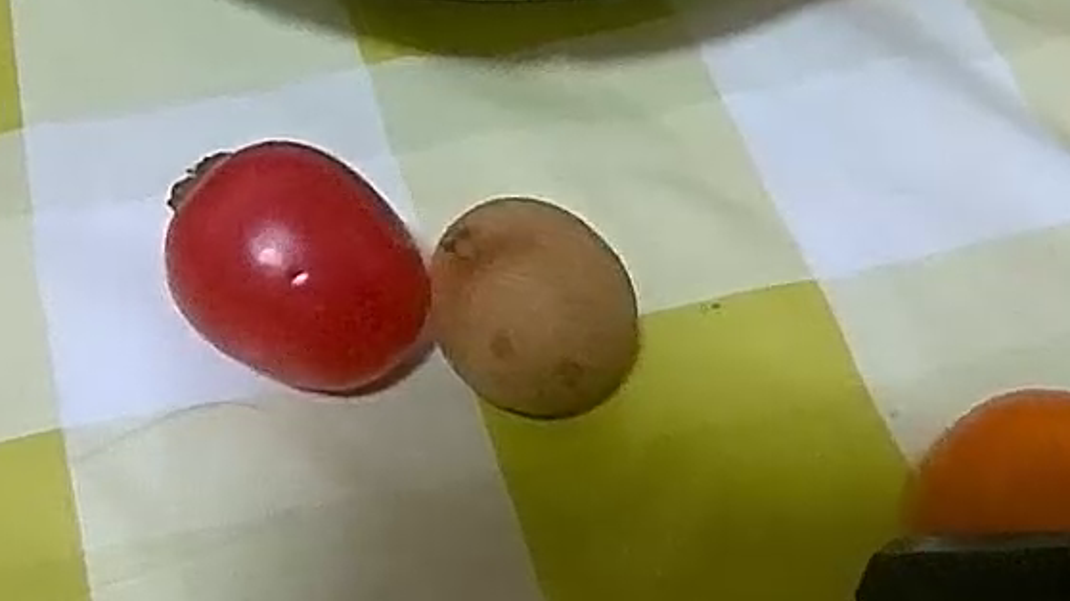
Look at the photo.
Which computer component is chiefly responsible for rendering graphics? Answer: The graphics processing unit (GPU).
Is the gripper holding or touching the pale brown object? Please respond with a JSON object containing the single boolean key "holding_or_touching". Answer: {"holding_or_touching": false}
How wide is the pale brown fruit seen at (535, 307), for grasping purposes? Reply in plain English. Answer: Width-wise, the pale brown fruit seen at (535, 307) comes in at 1in.
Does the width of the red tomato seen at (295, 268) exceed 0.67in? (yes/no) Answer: Yes
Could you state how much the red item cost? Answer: The price of the red item cannot be determined from the photo.
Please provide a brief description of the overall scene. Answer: A shiny red, tomato-like item and a pale brown, rounded item rest side by side on a checked cloth in white, pale green and yellow-green. Part of a rounded orange object is visible at the lower right, beside a black edge. The rim of a dark object appears at the top.
